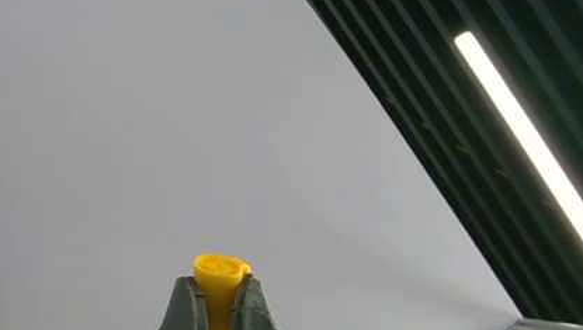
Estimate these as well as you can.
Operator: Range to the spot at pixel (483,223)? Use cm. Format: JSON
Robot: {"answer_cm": 305.0}
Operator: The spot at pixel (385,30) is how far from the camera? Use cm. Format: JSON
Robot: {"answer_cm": 275.9}
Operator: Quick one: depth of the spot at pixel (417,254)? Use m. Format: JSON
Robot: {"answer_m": 0.955}
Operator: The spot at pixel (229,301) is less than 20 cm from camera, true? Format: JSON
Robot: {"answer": true}
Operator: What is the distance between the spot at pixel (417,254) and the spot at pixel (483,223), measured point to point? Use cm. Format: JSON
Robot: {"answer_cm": 222.4}
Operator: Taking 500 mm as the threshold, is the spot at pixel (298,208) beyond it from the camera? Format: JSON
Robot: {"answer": true}
